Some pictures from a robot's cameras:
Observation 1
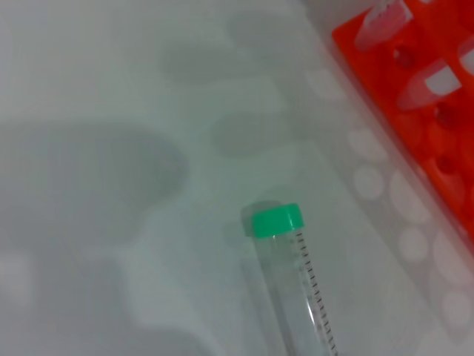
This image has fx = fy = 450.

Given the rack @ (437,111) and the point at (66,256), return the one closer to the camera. the point at (66,256)
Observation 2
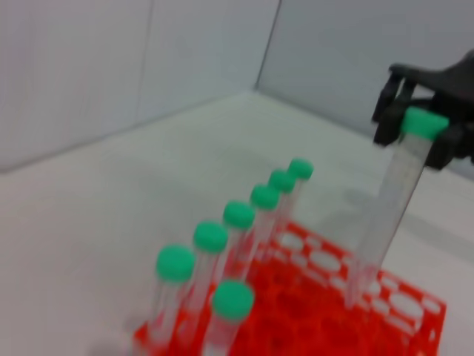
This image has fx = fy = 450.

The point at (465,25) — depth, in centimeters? ~75.3 cm
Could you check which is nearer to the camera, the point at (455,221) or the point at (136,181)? the point at (136,181)
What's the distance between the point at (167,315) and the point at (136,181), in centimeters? ~27.4 cm
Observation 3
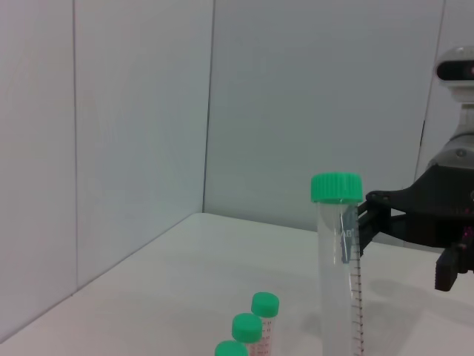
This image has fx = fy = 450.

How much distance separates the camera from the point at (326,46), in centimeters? ~79.1 cm
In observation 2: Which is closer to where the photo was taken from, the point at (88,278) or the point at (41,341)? the point at (41,341)
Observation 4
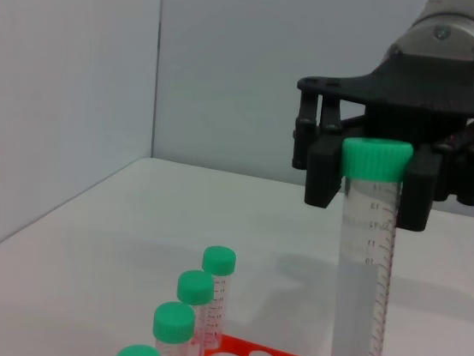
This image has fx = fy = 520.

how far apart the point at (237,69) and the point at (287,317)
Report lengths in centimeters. ~45.7 cm
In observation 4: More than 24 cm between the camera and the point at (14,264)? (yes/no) yes
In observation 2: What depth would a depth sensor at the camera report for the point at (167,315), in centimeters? ~25.4 cm
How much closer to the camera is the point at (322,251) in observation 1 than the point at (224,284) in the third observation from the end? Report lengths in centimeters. 3.8 cm
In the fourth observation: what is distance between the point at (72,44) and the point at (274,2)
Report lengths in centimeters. ~32.8 cm
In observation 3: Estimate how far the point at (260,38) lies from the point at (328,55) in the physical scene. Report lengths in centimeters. ~12.8 cm
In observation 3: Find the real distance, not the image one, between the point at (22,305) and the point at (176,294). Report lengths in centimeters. ~17.9 cm
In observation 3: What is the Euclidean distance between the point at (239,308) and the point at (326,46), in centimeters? ~48.3 cm
